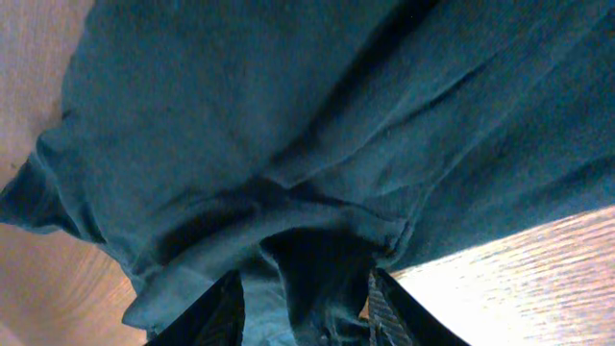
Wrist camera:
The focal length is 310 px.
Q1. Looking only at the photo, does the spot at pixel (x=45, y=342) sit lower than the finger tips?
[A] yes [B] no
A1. A

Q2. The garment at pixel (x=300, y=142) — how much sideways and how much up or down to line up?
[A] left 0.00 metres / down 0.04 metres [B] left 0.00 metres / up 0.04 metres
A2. B

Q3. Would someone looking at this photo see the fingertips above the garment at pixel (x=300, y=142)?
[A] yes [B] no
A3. B

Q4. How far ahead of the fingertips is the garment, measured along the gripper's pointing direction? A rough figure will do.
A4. 0.03 metres

